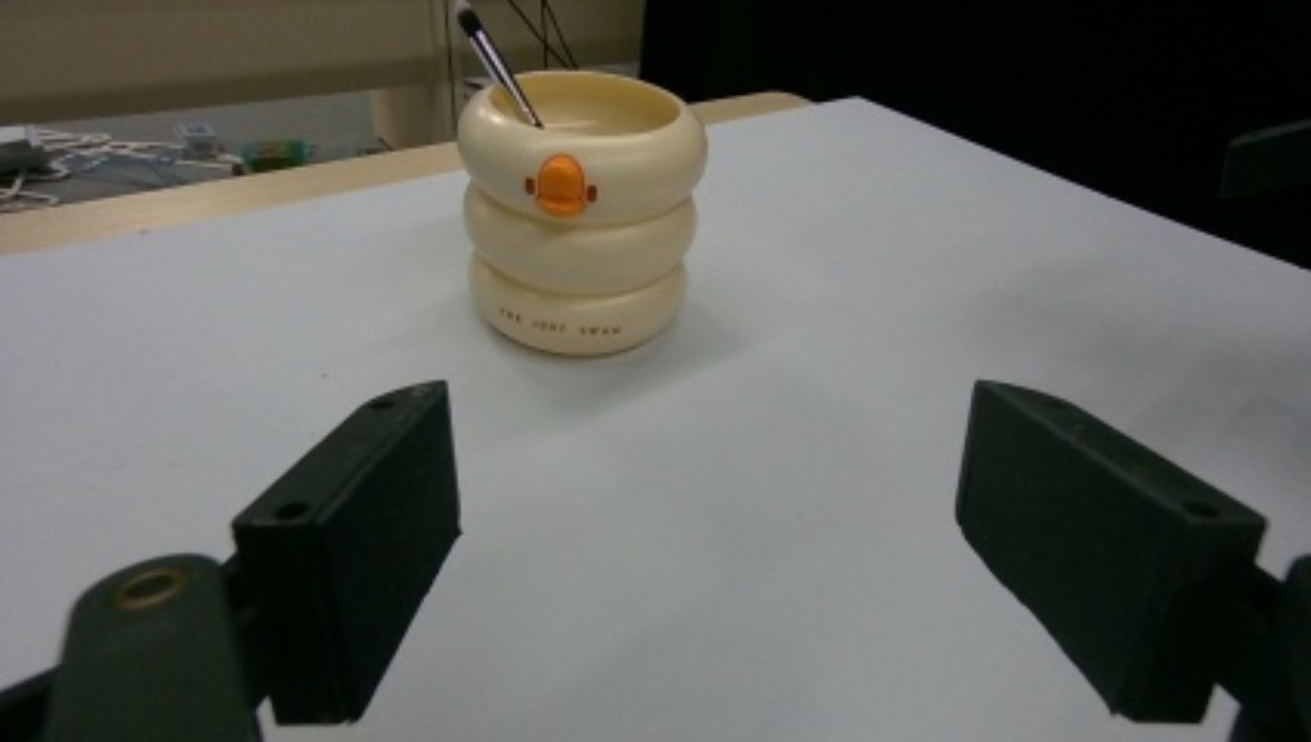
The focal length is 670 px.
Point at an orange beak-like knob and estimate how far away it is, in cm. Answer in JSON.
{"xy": [561, 187], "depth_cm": 23.8}
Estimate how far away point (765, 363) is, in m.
0.313
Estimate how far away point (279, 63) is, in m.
1.377
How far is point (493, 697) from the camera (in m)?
0.181
